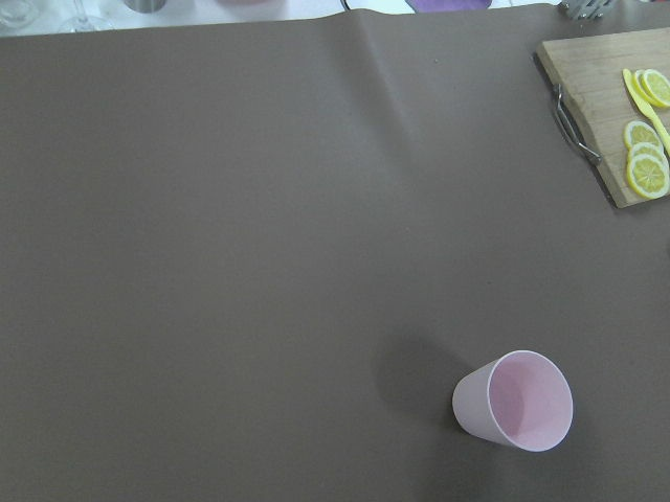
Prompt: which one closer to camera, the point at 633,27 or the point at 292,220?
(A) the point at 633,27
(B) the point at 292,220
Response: B

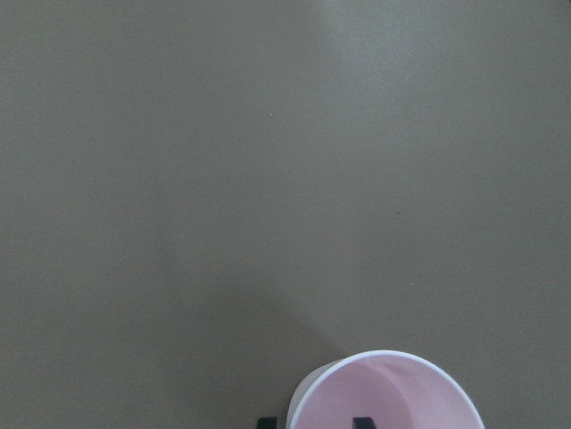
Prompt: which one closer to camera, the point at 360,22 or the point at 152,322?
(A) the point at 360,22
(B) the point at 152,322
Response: B

